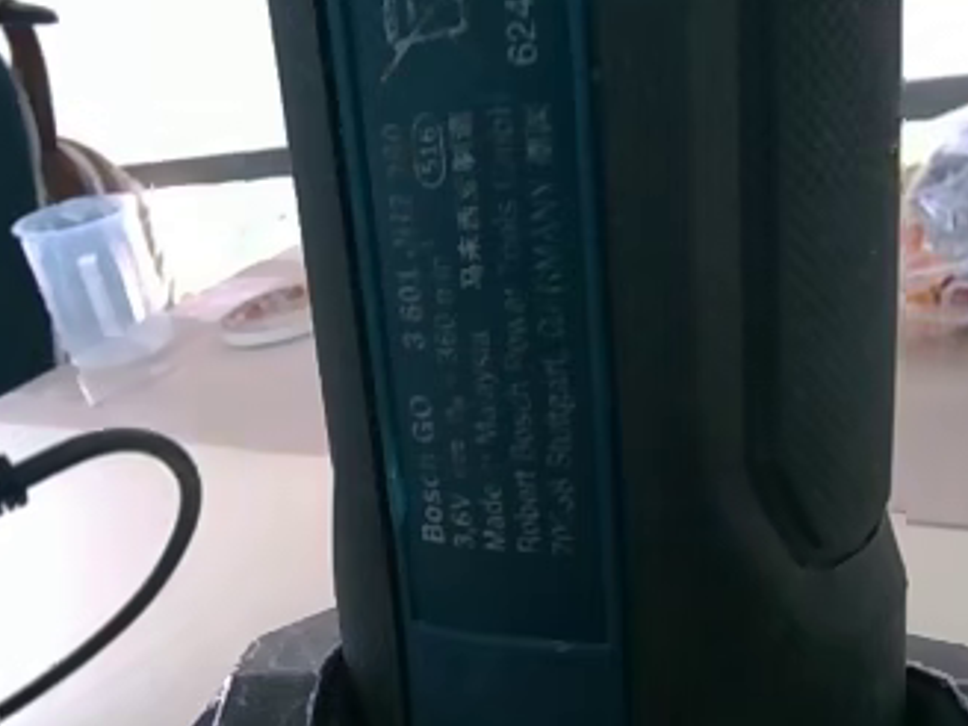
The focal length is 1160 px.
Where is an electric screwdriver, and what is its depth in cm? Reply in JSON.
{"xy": [591, 51], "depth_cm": 5.7}
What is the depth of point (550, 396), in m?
0.061
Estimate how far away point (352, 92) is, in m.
0.061
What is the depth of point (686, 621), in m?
0.063
